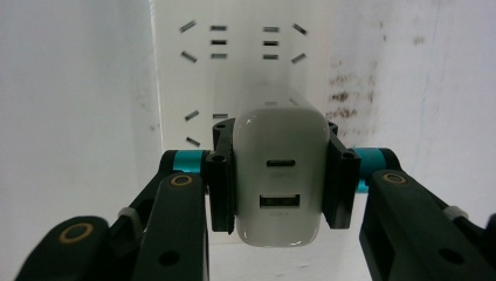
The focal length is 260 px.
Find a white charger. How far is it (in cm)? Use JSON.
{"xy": [281, 128], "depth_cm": 8.4}
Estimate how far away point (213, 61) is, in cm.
12.3
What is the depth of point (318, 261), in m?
0.195
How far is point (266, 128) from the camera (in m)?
0.083
